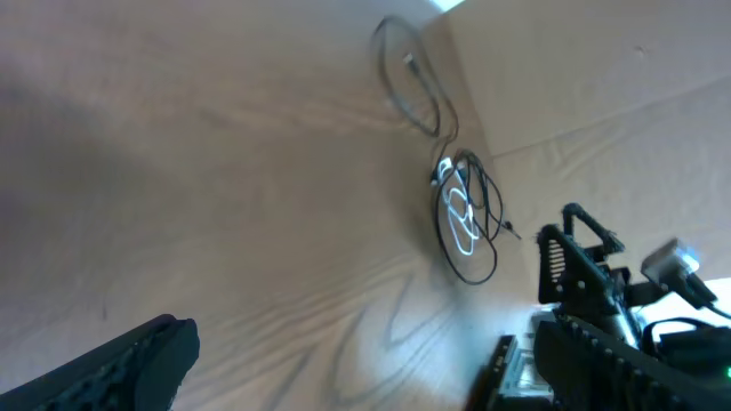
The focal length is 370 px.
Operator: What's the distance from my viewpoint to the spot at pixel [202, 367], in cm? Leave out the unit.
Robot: 21.5
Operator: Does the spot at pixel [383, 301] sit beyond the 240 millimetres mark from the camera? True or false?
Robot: true
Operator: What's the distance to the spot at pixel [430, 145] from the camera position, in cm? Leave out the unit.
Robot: 62.2
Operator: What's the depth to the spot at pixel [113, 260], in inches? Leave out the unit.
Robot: 7.6
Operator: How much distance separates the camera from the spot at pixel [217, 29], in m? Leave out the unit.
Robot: 0.296
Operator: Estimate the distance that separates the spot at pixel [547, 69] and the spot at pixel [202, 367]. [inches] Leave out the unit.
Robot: 36.7
